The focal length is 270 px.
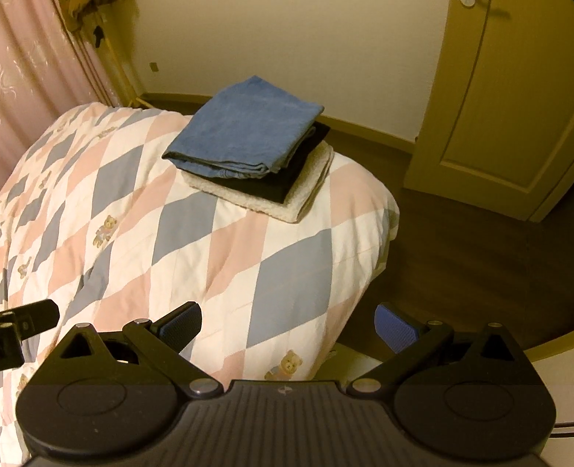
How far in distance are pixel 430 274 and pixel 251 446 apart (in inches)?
46.12

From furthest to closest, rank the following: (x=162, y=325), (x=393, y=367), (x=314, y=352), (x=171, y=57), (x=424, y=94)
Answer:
(x=171, y=57) > (x=424, y=94) > (x=314, y=352) > (x=162, y=325) > (x=393, y=367)

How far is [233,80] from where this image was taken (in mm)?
1400

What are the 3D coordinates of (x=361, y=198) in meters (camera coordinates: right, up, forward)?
(0.139, 0.066, 0.505)

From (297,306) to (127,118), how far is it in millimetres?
767

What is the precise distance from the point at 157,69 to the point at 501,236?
2274mm

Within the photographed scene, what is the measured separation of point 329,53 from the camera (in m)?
1.057

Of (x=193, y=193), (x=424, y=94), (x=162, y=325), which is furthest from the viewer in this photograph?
(x=424, y=94)

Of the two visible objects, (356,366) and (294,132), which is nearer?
(294,132)

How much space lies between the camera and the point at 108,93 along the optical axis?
1.499 meters

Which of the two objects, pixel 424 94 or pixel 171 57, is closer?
pixel 424 94

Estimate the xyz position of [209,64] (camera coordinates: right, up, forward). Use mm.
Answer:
(-449, 979, 1344)

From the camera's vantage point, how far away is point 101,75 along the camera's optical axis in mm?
1366

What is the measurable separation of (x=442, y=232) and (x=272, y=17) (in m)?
1.258

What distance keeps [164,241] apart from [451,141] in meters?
1.061

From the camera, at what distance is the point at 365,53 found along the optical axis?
0.983m

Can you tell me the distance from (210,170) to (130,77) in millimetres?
1906

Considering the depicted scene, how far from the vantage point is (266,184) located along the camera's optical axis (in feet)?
1.491

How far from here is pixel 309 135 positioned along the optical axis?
509mm

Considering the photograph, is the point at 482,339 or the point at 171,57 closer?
the point at 482,339

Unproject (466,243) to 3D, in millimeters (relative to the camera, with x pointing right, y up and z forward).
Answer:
(829, -36, 1088)

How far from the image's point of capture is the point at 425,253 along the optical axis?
3.557 feet

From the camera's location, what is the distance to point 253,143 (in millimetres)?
435
